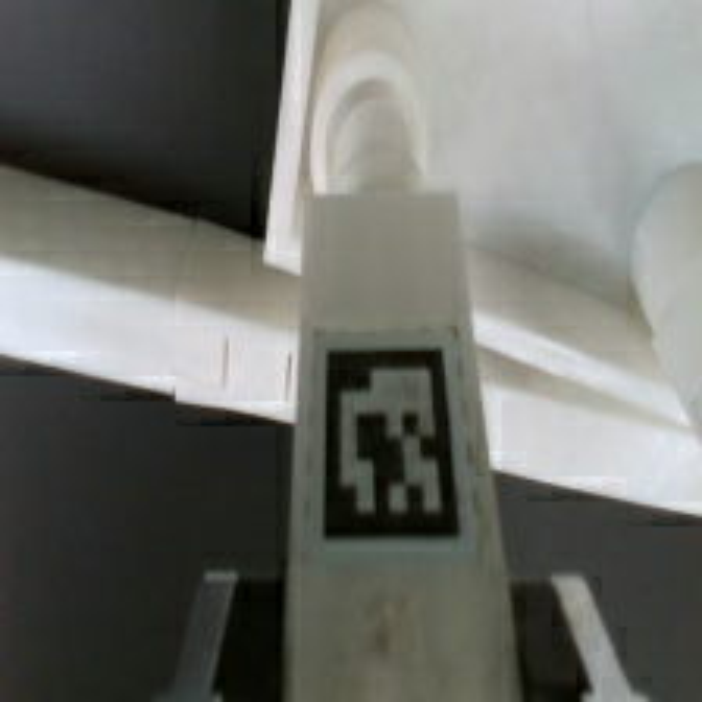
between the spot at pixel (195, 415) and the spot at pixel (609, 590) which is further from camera spot at pixel (609, 590)
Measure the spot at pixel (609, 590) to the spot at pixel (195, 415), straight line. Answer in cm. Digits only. 20.1
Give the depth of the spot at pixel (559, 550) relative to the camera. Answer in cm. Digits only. 23.3
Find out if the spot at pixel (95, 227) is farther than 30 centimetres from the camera no
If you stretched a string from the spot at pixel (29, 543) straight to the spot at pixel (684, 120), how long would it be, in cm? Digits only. 27.4
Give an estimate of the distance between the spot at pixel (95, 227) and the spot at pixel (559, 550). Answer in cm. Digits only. 20.7
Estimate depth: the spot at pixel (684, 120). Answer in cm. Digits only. 16.1
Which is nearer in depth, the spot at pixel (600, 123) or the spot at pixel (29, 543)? spot at pixel (600, 123)
